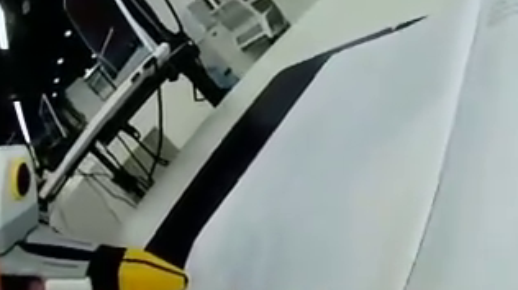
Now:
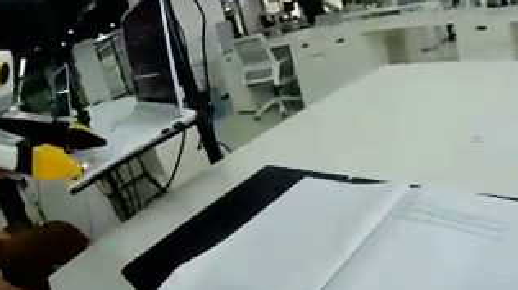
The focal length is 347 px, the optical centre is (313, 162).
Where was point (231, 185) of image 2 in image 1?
[244, 107]
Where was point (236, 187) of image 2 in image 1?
[251, 106]
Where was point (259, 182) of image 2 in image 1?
[277, 89]
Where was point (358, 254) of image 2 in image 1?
[476, 81]
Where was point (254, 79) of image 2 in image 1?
[247, 40]
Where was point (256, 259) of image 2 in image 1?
[306, 165]
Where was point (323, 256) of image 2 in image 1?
[418, 108]
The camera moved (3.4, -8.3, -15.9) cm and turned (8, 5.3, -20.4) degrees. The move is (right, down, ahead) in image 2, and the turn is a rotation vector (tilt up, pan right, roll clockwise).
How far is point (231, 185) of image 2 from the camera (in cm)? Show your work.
Match in image 1: (244, 107)
Lens distortion: small
Corrected for the turn = (244, 107) rotated by (-8, -5.3, 20.4) degrees = (227, 128)
Disparity in y = 128 - 185 = -57 px
Pixels from centre = 128 - 162 = -34 px
Depth = (focal length * move down - pixels from centre * move ahead) / disparity = (347 * (-8.3) - (-34) * (-15.9)) / (-57) = (-2880.1 - 540.6) / (-57) = -3420.7 / (-57) = 60.0 cm
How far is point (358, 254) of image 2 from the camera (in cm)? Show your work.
Match in image 1: (476, 81)
Lens distortion: too large to triangulate
Estimated depth ~ 34.4 cm
